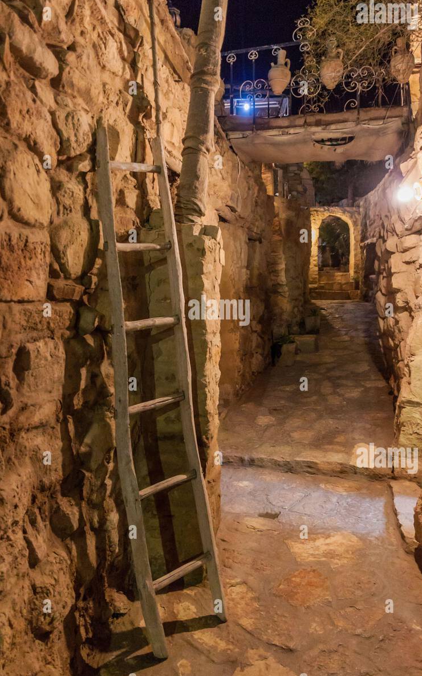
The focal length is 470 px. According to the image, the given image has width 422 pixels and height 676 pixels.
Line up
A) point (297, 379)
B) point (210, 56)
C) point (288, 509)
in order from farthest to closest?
point (297, 379)
point (288, 509)
point (210, 56)

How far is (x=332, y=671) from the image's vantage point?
86.6 inches

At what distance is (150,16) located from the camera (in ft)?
9.83

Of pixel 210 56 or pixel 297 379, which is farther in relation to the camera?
pixel 297 379

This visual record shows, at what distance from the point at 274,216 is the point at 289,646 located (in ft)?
22.4

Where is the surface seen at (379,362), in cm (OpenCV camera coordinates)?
(253, 37, 696)

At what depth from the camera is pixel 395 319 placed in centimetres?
534

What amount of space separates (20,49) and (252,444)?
426cm

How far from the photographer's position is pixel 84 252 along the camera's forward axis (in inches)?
86.9

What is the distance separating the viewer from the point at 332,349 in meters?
7.68

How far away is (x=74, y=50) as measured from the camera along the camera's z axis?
2147 millimetres

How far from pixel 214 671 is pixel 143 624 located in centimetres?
45

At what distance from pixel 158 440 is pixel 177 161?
2028mm

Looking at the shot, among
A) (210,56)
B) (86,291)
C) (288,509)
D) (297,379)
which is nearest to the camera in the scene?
(86,291)

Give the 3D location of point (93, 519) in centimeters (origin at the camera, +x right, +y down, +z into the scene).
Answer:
(-56, 87, 224)

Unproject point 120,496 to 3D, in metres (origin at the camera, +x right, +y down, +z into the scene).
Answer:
(-0.47, 0.83, 2.45)

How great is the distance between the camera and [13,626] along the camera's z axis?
5.51ft

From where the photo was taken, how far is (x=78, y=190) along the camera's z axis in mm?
2178

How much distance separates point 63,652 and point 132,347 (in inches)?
58.0

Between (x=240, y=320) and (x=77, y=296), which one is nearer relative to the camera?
(x=77, y=296)

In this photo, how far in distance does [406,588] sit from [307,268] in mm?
7008

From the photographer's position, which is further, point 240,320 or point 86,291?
point 240,320

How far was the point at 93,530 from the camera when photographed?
225 cm
